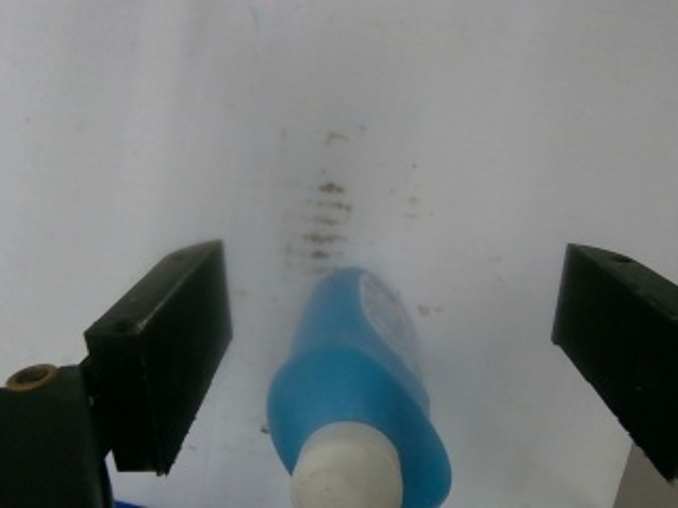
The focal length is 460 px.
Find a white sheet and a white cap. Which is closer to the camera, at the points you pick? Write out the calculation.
White sheet: at (507, 121), depth: about 29.2 cm
White cap: at (346, 477), depth: about 12.5 cm
Comparison: 12.5 < 29.2
Closer to the camera: white cap
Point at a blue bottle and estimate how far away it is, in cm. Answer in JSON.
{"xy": [352, 430], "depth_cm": 13.7}
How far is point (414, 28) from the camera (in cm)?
28.6
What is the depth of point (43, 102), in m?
0.305
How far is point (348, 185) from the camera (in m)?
0.303
